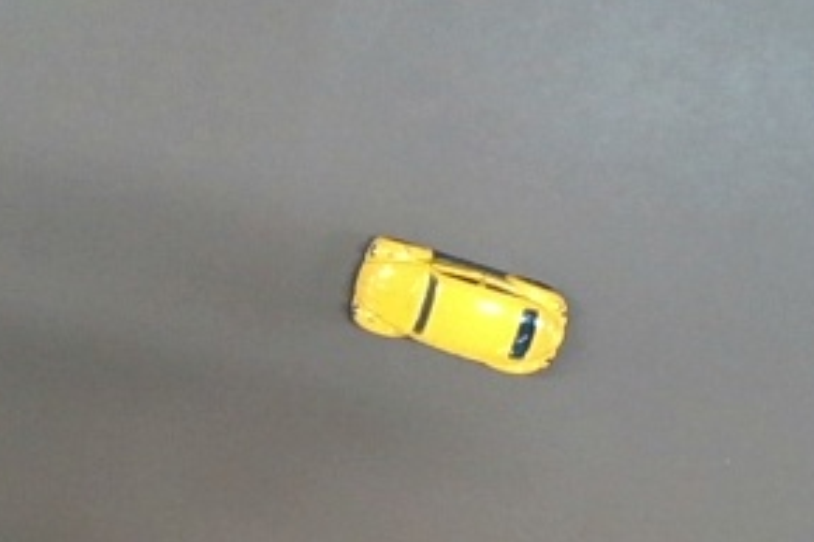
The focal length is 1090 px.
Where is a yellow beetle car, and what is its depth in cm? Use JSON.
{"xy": [484, 315], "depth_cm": 51.3}
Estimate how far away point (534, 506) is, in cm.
57.6
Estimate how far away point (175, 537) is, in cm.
59.5
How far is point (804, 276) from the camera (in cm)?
54.0
